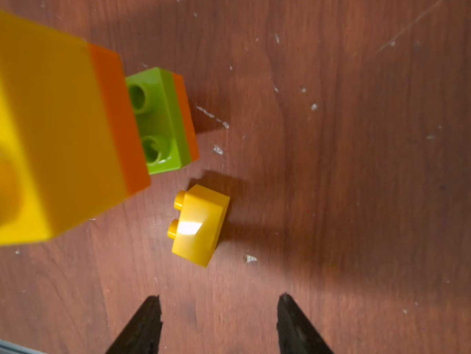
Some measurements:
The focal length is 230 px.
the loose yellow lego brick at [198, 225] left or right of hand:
left
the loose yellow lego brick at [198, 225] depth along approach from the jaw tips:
2.2 centimetres
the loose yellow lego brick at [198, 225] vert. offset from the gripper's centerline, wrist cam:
up: 2.3 centimetres
